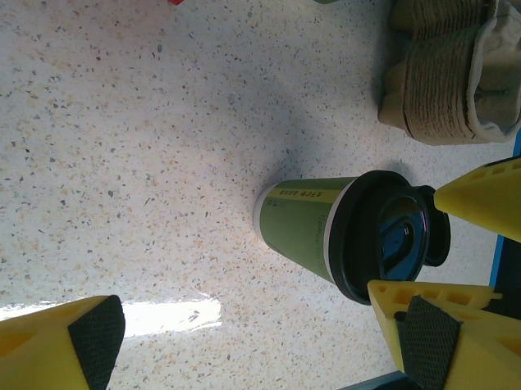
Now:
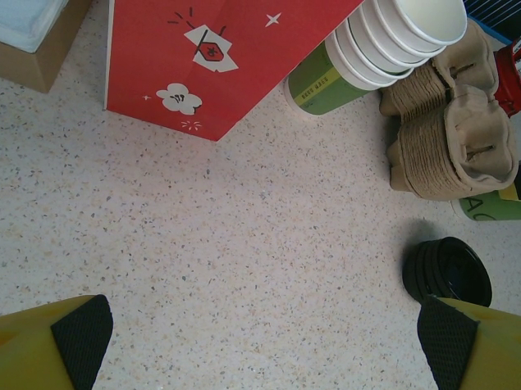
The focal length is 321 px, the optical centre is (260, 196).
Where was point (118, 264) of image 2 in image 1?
[7, 162]
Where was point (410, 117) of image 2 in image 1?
[426, 35]
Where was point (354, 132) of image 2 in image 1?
[355, 41]
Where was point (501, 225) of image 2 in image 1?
hidden
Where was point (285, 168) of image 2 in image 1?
[265, 68]
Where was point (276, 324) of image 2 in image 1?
[224, 259]
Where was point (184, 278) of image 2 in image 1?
[111, 193]
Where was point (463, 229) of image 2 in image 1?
[432, 177]
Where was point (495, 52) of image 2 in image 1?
out of view
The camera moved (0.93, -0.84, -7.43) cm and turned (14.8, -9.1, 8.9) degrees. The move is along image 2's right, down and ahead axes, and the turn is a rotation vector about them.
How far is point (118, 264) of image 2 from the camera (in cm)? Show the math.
Match in image 1: (7, 162)
Lens distortion: small
Without the rotation = (7, 162) rotated by (-14.8, 9.1, -8.9) degrees = (81, 277)
Parallax in x = 81 - 118 = -37 px
Pixels from centre = 81 - 260 = -179 px
Depth = (focal length × move right - pixels from centre × move ahead) / parallax = (321 × 0.93 - (-179) × (-7.43)) / (-37) = (298.53 - 1329.97) / (-37) = -1031.44 / (-37) = 27.9 cm
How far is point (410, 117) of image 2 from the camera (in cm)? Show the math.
Match in image 1: (426, 35)
Lens distortion: small
Without the rotation = (426, 35) rotated by (-14.8, 9.1, -8.9) degrees = (454, 93)
Parallax in x = 454 - 410 = 44 px
Pixels from centre = 454 - 260 = 194 px
Depth = (focal length × move right - pixels from centre × move ahead) / parallax = (321 × 0.93 - 194 × (-7.43)) / 44 = (298.53 - (-1441.42)) / 44 = 1739.95 / 44 = 39.5 cm
